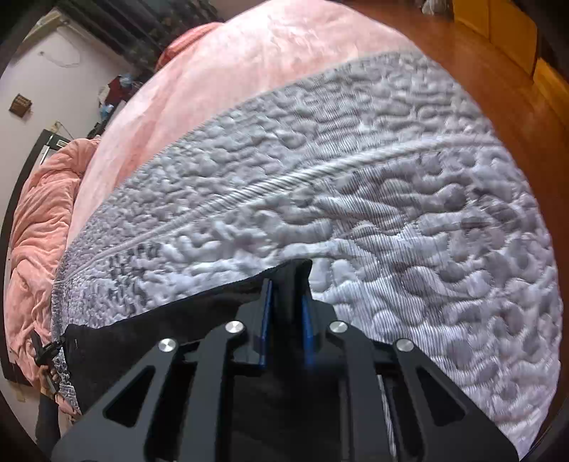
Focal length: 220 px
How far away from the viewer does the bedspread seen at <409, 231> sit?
126mm

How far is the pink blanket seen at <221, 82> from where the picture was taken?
314mm

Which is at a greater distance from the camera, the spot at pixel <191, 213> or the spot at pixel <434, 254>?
the spot at pixel <191, 213>

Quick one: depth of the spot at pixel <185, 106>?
345mm

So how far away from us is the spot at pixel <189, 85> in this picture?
392mm

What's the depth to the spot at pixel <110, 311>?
254mm

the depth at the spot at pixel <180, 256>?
204mm

